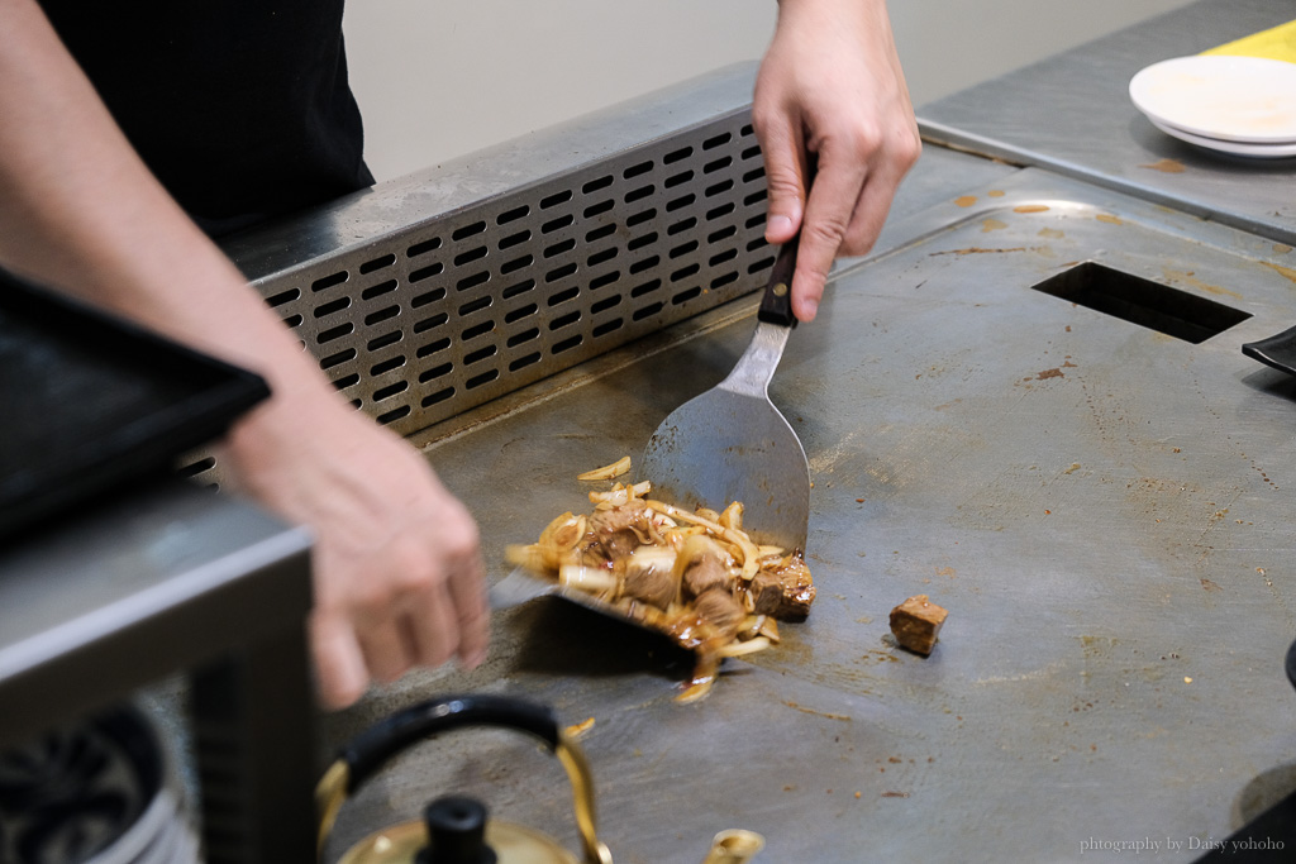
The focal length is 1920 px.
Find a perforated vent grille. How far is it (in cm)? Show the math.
Pixel: (537, 275)
Edges: (319, 357), (762, 194)
Apparent size = sqrt((762 - 319)**2 + (357 - 194)**2) = 472 px
Physical size ~ 33.7 cm
Depth = focal length * physical size / apparent size = 1920 * 33.7 / 472 = 137.1 cm
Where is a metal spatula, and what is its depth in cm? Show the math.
Pixel: (741, 434)
Edges: (724, 506), (787, 242)
Apparent size = sqrt((787 - 724)**2 + (506 - 242)**2) = 271 px
Physical size ~ 17.5 cm
Depth = focal length * physical size / apparent size = 1920 * 17.5 / 271 = 124.0 cm
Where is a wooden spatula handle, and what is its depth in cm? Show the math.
Pixel: (780, 287)
Edges: (773, 323), (799, 233)
Apparent size = sqrt((799 - 773)**2 + (323 - 233)**2) = 94 px
Physical size ~ 6.1 cm
Depth = focal length * physical size / apparent size = 1920 * 6.1 / 94 = 124.6 cm
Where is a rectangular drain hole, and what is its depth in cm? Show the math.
Pixel: (1142, 301)
Edges: (1035, 285), (1246, 319)
Apparent size = sqrt((1246 - 1035)**2 + (319 - 285)**2) = 214 px
Physical size ~ 16.5 cm
Depth = focal length * physical size / apparent size = 1920 * 16.5 / 214 = 148.0 cm
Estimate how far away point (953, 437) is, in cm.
132.0
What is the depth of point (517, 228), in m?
1.349
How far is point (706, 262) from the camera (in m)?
1.474
